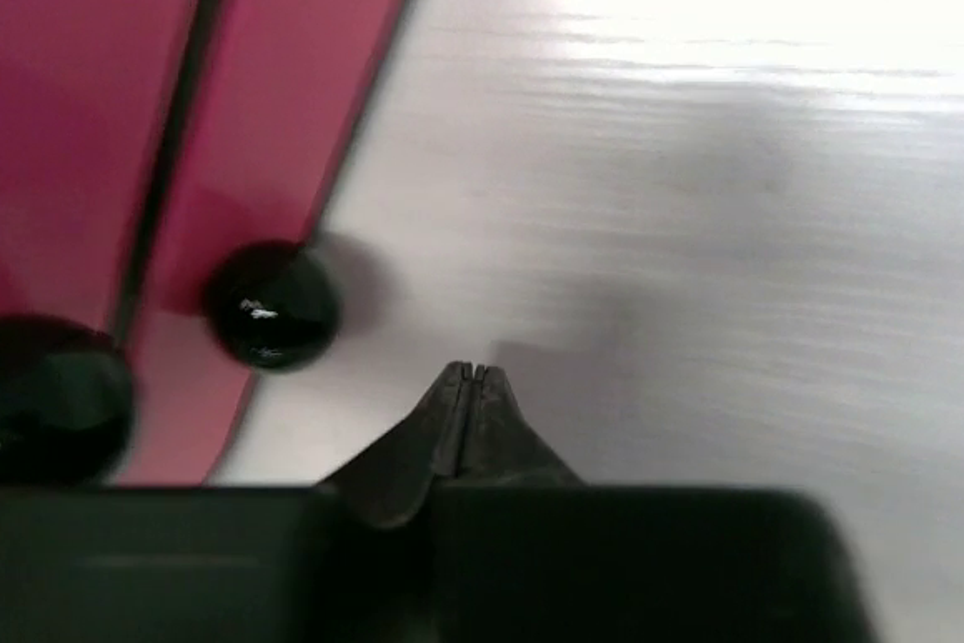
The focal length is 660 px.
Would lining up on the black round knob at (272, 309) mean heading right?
no
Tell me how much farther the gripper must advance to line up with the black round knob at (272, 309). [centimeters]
0.8
